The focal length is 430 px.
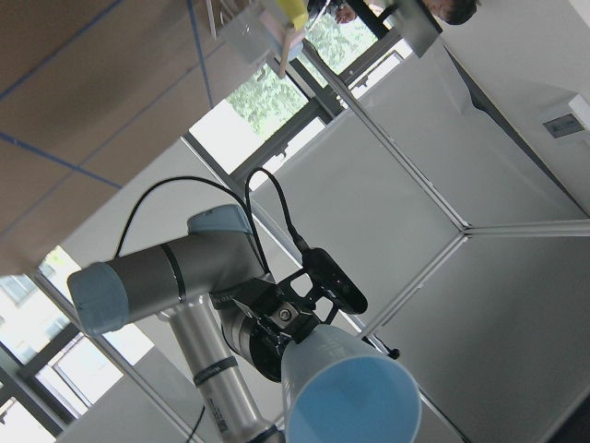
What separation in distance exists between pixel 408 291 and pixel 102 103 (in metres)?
1.109

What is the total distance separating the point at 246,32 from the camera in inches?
30.58

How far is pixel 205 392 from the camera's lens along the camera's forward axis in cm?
67.5

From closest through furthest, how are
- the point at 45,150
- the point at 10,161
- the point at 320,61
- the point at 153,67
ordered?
the point at 10,161, the point at 45,150, the point at 153,67, the point at 320,61

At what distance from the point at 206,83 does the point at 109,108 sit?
1.190 ft

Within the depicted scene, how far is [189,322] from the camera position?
669 millimetres

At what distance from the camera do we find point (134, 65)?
825 millimetres

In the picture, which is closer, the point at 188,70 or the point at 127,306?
the point at 127,306

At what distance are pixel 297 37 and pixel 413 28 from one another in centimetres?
43.2

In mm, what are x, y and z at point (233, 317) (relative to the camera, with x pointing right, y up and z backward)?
(-84, -128, -586)

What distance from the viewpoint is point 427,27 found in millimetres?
1044

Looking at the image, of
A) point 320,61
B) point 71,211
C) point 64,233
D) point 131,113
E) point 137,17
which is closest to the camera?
point 137,17

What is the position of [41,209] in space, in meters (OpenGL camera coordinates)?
(-0.619, 0.034, -1.045)

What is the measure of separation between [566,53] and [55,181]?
7.355 ft

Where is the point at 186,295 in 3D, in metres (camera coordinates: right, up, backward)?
(-0.140, -0.093, -0.553)

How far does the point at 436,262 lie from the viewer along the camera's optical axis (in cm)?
150.6

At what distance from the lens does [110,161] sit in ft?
3.676

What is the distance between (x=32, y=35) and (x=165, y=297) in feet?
1.278

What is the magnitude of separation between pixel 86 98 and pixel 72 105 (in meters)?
0.030

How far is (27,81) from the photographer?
631 millimetres

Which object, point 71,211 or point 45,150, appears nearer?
point 45,150

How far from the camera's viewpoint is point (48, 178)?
937 millimetres

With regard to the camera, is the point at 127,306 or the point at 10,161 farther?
the point at 10,161
